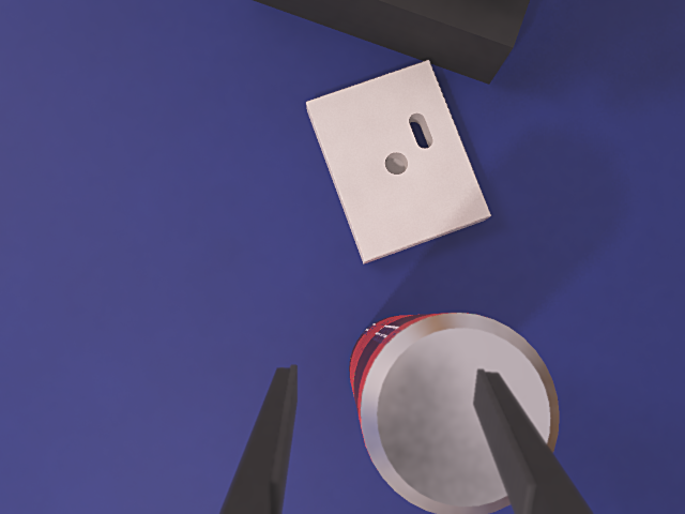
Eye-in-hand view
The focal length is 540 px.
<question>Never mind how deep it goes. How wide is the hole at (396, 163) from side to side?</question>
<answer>1 centimetre.</answer>
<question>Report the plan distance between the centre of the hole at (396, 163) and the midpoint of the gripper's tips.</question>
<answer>9 centimetres.</answer>
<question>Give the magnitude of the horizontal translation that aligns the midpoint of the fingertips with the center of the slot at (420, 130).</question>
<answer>11 centimetres.</answer>
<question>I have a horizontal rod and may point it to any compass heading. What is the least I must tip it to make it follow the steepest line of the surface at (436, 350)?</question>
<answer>0°.</answer>
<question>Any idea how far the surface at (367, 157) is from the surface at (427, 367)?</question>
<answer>15 centimetres.</answer>
